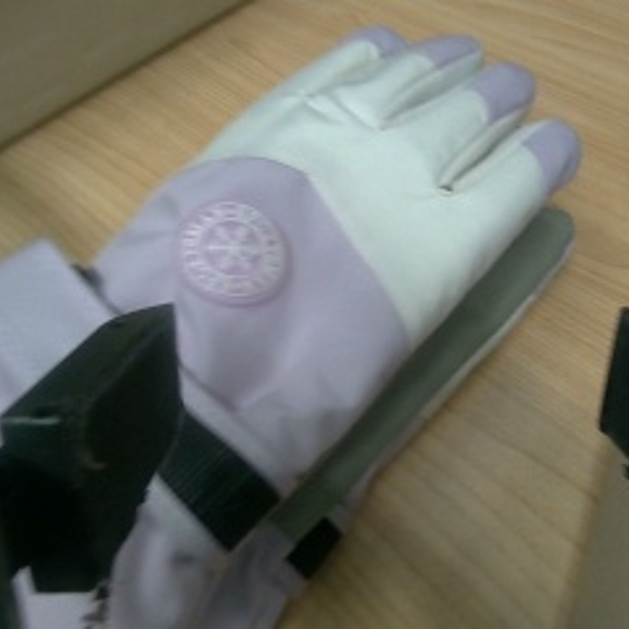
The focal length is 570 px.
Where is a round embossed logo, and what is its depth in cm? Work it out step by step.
Location: (231, 255)
Opposite edges: (179, 252), (286, 252)
Size in the image = 286 − 179 = 107 px
Actual size ≈ 2.8 cm
Depth = focal length × actual size ÷ size in the image = 570 × 2.8 ÷ 107 = 14.9 cm
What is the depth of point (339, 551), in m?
0.170
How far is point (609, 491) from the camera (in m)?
0.174
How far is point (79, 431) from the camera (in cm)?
6.3
